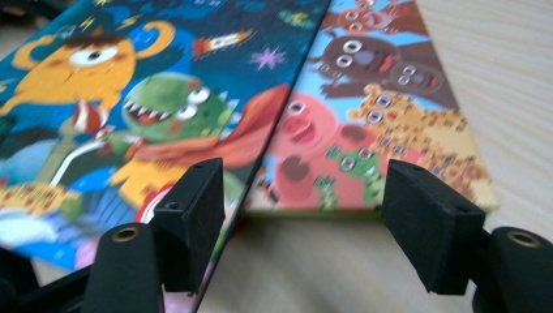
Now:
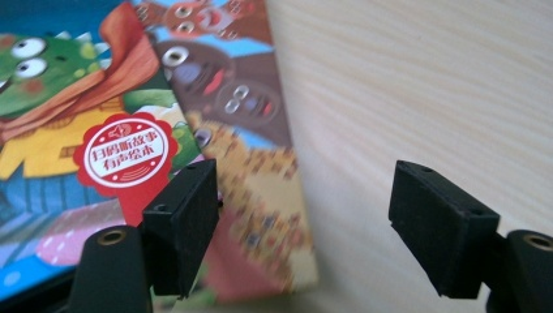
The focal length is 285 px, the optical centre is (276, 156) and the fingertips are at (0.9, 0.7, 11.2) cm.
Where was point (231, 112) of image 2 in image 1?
[404, 84]
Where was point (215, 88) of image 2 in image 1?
[388, 67]
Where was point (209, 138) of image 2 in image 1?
[390, 101]
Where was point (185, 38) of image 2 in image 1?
[357, 34]
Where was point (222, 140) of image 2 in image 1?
[400, 102]
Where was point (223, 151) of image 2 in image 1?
[403, 110]
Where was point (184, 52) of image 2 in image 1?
[358, 43]
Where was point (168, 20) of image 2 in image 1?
[341, 21]
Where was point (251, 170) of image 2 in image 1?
[427, 123]
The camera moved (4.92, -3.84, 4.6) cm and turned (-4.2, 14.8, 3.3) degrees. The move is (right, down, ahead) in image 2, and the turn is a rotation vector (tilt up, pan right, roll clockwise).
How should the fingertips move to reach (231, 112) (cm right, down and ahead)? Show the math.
Same point in image 1: (404, 84)
Lens distortion: small
Corrected for the turn = (404, 84) rotated by (4.2, -14.8, -3.3) degrees = (320, 63)
Shift in x = 320 - 231 = 89 px
Pixels from centre = 320 - 276 = 44 px
Depth = (focal length * move right - pixels from centre * move ahead) / shift = (285 * 4.92 - 44 * 4.6) / 89 = (1402.2 - 202.4) / 89 = 1199.8 / 89 = 13.5 cm
Right of the camera = (x - centre x) * depth / focal length = (231 - 276) * 13.5 / 285 = -2.1 cm
Down from the camera = (y - centre y) * depth / focal length = (112 - 156) * 13.5 / 285 = -2.1 cm
Offset = (right, down, depth) - fingertips = (-2.1, -2.1, 13.5) - (0.9, 0.7, 11.2) = (-3.0, -2.8, 2.3) cm
Between the fingers? no
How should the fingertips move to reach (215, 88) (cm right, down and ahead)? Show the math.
Same point in image 1: (388, 67)
Lens distortion: small
Corrected for the turn = (388, 67) rotated by (4.2, -14.8, -3.3) degrees = (305, 46)
Shift in x = 305 - 215 = 90 px
Pixels from centre = 305 - 276 = 29 px
Depth = (focal length * move right - pixels from centre * move ahead) / shift = (285 * 4.92 - 29 * 4.6) / 90 = (1402.2 - 133.4) / 90 = 1268.8 / 90 = 14.1 cm
Right of the camera = (x - centre x) * depth / focal length = (215 - 276) * 14.1 / 285 = -3.0 cm
Down from the camera = (y - centre y) * depth / focal length = (88 - 156) * 14.1 / 285 = -3.4 cm
Offset = (right, down, depth) - fingertips = (-3.0, -3.4, 14.1) - (0.9, 0.7, 11.2) = (-3.9, -4.1, 2.9) cm
Between the fingers? no
